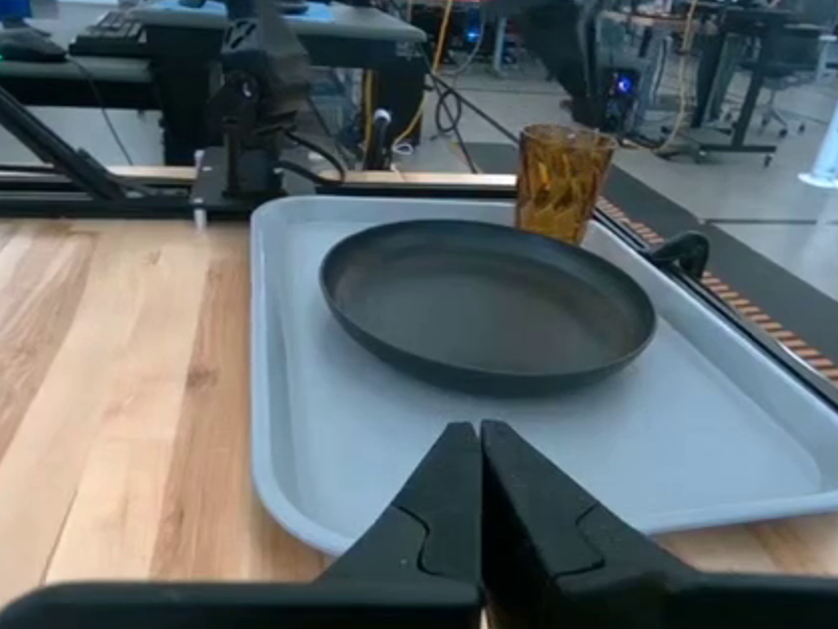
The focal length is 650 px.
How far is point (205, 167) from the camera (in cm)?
73.2
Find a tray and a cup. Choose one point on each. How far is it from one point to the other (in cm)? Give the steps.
Tray: at (700, 441), depth ≈ 37.0 cm
Cup: at (566, 155), depth ≈ 56.4 cm
Difference in the image plane ≈ 22.3 cm
Depth difference = 56.4 - 37.0 = 19.4 cm
Straight-line distance = √(difference in the image plane² + depth difference²) = √(22.3² + 19.4²) = 29.6 cm
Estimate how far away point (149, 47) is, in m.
1.057
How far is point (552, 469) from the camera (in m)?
0.084
